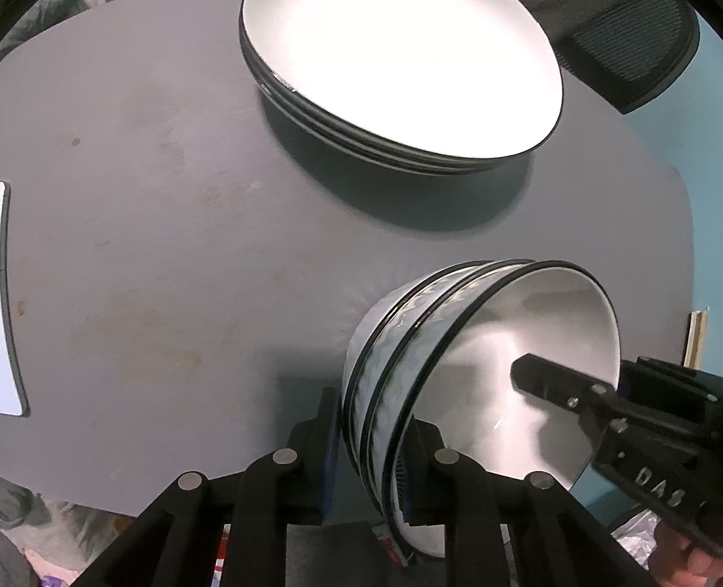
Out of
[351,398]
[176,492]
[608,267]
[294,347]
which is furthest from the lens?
[608,267]

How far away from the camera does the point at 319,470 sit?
7.1 centimetres

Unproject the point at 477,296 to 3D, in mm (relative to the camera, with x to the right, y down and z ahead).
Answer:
(34, 0, 87)

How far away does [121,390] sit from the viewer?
0.408 ft

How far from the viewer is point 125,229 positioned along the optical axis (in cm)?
12.3

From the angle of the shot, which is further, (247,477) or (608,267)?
(608,267)

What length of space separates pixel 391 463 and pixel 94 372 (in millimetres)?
157

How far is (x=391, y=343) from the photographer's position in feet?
0.32

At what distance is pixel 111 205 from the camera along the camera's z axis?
0.391ft

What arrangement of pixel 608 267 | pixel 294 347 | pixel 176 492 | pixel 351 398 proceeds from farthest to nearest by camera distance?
pixel 608 267, pixel 294 347, pixel 351 398, pixel 176 492

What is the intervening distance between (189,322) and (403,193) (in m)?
0.12

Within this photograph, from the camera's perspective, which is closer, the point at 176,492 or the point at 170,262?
the point at 176,492

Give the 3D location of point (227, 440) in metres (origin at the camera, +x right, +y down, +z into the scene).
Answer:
(-0.070, 0.075, 0.141)

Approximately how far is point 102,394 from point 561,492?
201 millimetres

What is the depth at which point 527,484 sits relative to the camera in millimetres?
60

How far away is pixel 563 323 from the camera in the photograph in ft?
0.42

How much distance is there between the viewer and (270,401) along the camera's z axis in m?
0.15

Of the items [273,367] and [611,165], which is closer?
[273,367]

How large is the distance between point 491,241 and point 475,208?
0.02 m

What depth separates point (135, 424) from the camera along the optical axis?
0.415ft

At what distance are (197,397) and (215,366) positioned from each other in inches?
0.79

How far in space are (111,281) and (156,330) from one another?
1.44 inches

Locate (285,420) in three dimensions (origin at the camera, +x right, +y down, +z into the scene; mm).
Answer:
(-39, 64, 148)
